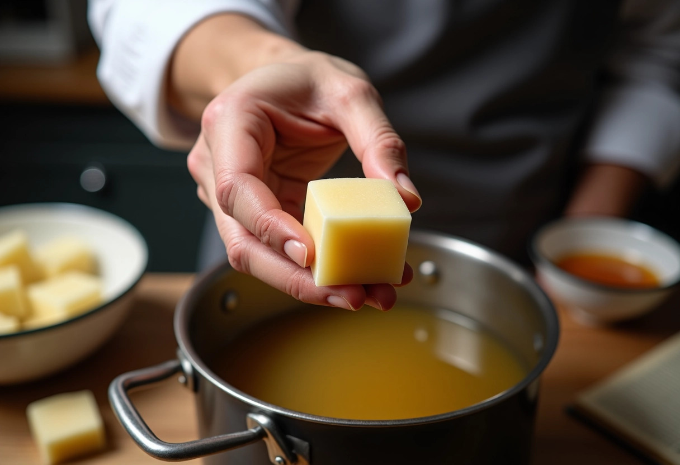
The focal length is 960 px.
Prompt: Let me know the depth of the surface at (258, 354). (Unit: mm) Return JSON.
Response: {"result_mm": 596}

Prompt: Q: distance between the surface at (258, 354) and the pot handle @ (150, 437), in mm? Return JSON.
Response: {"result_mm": 151}

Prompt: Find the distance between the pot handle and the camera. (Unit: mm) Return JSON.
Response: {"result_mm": 451}

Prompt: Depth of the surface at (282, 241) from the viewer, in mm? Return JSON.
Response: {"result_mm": 447}

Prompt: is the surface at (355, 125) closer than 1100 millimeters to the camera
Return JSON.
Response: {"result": true}

